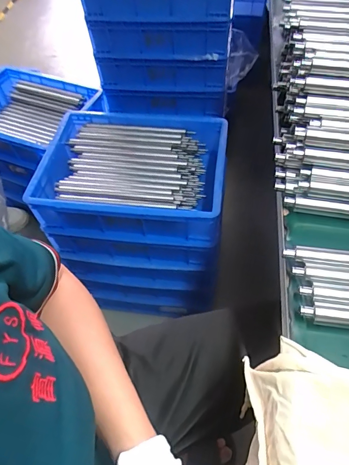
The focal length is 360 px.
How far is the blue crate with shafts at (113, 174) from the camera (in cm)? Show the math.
Opposite edges: (31, 177), (223, 185)
Physical span ~ 44.6 cm
Span in pixels = sqrt((223 - 31)**2 + (185 - 177)**2) = 192 px
Distance = focal length * physical span / span in pixels = 360 * 44.6 / 192 = 83.6 cm
